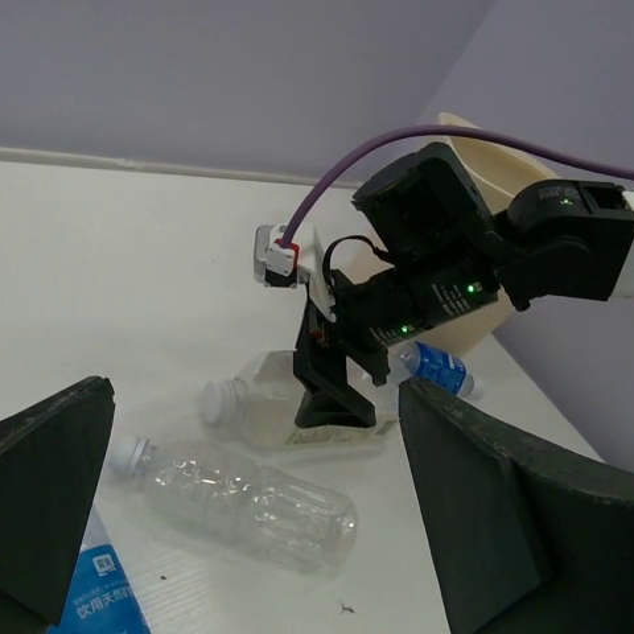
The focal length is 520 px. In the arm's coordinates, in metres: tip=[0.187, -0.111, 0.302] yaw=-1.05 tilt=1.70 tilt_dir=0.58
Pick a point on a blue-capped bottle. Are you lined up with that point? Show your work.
Blue-capped bottle: at (101, 606)
Going straight down, the gripper lands: below the image
Offset right in the image ≈ -0.003 m
Offset up in the image ≈ 0.011 m
Image right, in the arm's axes = (cos(yaw), sin(yaw)) = (cos(-1.05), sin(-1.05)) = (0.498, -0.867)
Image up, in the arm's axes = (-sin(yaw), cos(yaw)) = (0.867, 0.498)
Move = offset right * image right + offset up * image up = -0.003 * (0.498, -0.867) + 0.011 * (0.867, 0.498) = (0.008, 0.008) m
Target = tip + move = (0.187, -0.111) + (0.008, 0.008) = (0.195, -0.103) m
Distance to move = sqrt(0.008^2 + 0.008^2) = 0.011 m
Lined up (within 0.02 m)? 0.011 < 0.02, so yes
